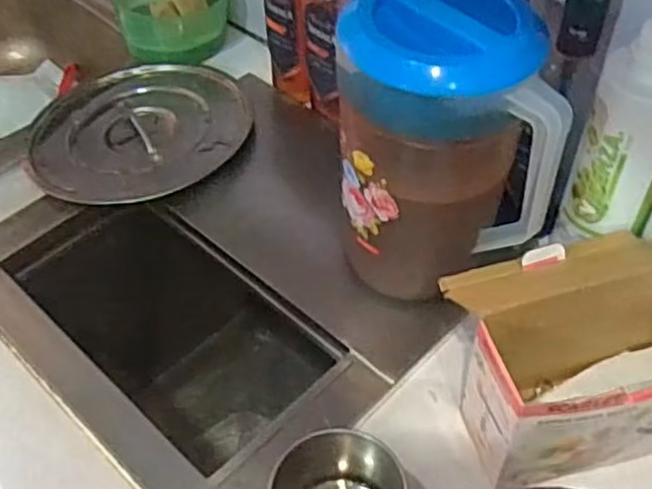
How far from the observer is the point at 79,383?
649 mm

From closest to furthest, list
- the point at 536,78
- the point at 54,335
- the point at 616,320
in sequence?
the point at 536,78
the point at 616,320
the point at 54,335

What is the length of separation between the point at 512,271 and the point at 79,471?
1.306 ft

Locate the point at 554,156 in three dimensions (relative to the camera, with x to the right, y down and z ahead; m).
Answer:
(0.164, -0.063, 0.524)

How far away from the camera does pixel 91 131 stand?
34.14 inches

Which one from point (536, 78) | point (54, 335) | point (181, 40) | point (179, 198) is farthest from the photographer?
point (181, 40)

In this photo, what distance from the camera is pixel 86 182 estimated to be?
804 millimetres

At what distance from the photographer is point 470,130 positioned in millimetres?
536

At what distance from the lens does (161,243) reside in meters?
1.035

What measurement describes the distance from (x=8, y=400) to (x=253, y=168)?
383 millimetres

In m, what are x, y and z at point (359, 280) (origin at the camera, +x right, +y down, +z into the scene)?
(0.033, 0.036, 0.719)

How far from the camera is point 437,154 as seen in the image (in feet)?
1.824

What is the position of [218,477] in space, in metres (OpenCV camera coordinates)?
(-0.086, 0.187, 0.580)

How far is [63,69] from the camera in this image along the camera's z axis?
122.8cm

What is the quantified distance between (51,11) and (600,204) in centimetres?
97.2

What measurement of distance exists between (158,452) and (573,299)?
1.170 ft

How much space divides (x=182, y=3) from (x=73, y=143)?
0.240 meters

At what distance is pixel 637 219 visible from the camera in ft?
2.105

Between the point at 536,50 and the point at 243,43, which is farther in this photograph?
the point at 243,43

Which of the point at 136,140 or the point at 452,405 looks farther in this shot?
the point at 136,140

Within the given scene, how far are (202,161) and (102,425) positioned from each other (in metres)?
0.325

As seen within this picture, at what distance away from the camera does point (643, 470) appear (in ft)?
1.950

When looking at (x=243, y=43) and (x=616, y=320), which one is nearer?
(x=616, y=320)
